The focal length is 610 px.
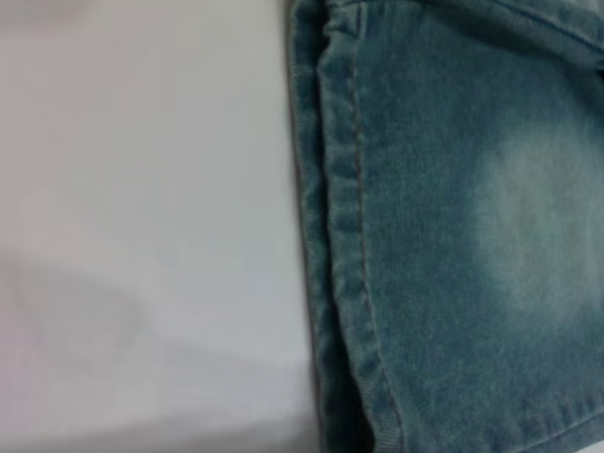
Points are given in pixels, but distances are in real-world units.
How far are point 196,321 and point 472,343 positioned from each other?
121mm

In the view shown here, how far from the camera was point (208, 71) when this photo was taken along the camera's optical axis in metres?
0.16

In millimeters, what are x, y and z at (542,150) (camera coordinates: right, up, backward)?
(109, 35, -282)

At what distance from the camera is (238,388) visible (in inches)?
6.40

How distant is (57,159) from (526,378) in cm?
20.7

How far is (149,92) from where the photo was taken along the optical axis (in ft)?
0.49

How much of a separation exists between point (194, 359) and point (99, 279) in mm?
32

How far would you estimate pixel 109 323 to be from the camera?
139 mm

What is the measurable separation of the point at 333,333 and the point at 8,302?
0.09 metres

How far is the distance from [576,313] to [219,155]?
0.691 feet

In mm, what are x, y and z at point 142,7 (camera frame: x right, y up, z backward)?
(-39, 53, -149)

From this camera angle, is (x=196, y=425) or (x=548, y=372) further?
(x=548, y=372)

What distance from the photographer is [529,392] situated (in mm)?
258

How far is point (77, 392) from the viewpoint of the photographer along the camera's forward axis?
13.4 cm

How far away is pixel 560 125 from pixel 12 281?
0.26 metres

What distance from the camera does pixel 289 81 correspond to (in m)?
0.18

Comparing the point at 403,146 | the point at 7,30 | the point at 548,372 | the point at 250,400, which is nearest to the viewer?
the point at 7,30

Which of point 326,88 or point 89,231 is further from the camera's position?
point 326,88

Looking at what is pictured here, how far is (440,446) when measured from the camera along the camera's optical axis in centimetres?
20.7

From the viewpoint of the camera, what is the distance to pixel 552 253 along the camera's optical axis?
0.28m

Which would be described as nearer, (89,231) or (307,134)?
(89,231)

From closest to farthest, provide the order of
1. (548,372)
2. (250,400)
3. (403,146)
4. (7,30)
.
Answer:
1. (7,30)
2. (250,400)
3. (403,146)
4. (548,372)

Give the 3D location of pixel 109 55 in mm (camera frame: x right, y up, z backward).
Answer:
(-45, 40, -143)
